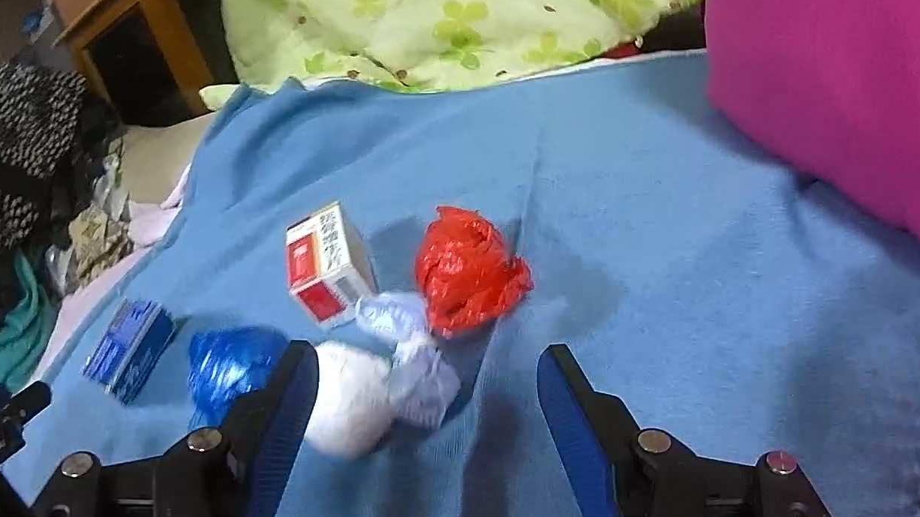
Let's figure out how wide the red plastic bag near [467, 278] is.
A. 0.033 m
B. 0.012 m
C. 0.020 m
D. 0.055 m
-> D
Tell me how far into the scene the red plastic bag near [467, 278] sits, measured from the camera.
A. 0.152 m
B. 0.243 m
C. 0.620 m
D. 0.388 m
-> B
